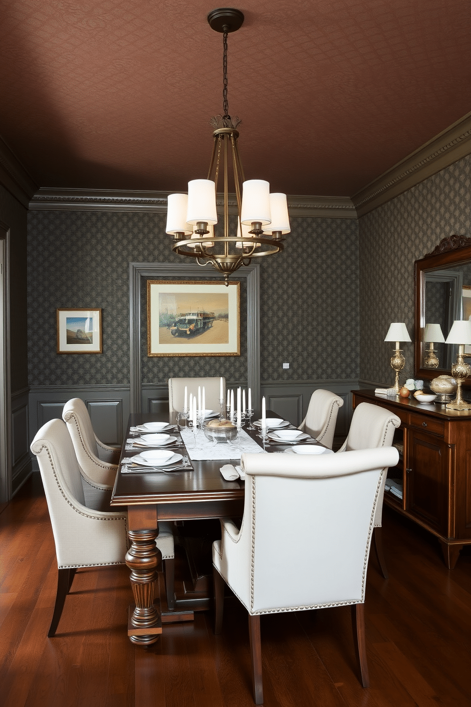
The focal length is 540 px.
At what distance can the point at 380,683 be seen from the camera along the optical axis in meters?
2.15

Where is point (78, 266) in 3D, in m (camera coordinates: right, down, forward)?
(-1.67, -0.92, 5.71)

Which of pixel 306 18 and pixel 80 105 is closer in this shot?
pixel 306 18

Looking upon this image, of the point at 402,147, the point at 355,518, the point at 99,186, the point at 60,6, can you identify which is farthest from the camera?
the point at 99,186

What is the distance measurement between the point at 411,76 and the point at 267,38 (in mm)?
976

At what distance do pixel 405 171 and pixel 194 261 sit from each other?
2.28 metres

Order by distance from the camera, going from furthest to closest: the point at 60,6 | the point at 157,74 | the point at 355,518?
the point at 157,74, the point at 60,6, the point at 355,518

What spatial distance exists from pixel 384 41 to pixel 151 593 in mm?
2993

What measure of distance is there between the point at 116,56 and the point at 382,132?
2.09 m

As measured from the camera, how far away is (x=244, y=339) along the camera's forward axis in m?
6.01

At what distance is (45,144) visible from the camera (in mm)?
4332

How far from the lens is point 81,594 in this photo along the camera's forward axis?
2.97 meters

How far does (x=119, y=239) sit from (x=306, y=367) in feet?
8.17

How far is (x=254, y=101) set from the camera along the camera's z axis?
3.56 m

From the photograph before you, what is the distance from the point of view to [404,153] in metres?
4.56

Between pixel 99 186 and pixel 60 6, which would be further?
pixel 99 186

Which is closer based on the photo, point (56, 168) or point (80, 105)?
point (80, 105)

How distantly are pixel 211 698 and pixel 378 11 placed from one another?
3135mm

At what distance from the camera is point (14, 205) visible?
5.05 metres

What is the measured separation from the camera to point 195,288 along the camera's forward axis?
19.2 feet

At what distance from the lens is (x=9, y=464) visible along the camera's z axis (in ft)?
15.3

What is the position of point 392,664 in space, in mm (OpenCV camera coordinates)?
(663, 1315, 2275)

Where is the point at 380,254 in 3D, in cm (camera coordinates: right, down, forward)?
(149, -102, 553)
